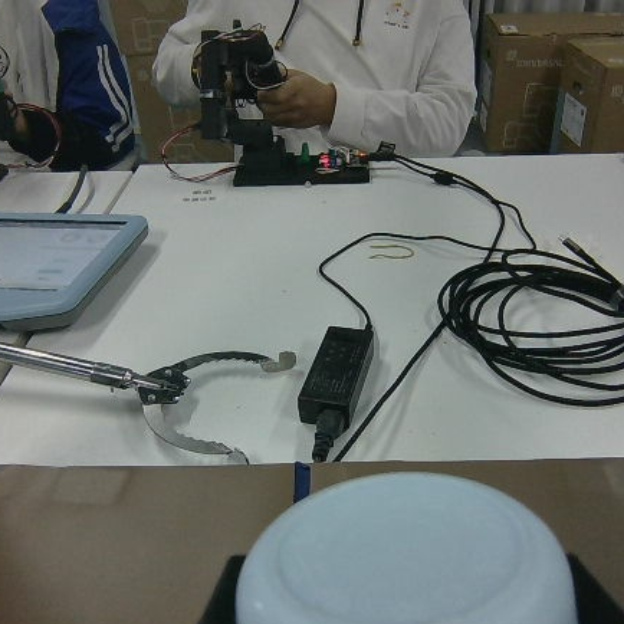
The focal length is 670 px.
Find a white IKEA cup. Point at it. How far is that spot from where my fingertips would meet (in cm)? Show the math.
Where the fingertips would meet: at (401, 585), depth ≈ 16.0 cm
White IKEA cup: at (404, 581), depth ≈ 11.1 cm
Ahead = object depth − fingertip depth = 11.1 − 16.0 = -4.9 cm
Right of the fingertips ≈ -0.3 cm
Down from the fingertips ≈ -1.8 cm
Distance = √(ahead² + right² + down²) = √((-4.9)² + (-0.3)² + (-1.8)²) = 5.2 cm
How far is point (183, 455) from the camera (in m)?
0.549
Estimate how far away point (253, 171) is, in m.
0.968
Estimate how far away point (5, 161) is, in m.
1.017
